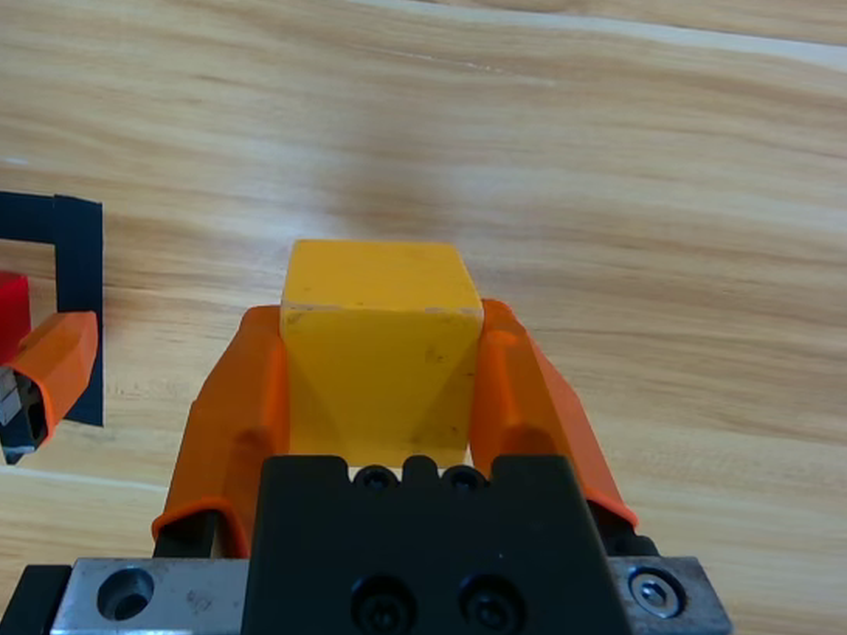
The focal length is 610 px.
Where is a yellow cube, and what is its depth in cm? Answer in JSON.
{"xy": [379, 315], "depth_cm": 12.4}
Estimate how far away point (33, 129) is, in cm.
23.5
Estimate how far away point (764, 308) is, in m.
0.25
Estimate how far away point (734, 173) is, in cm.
23.0
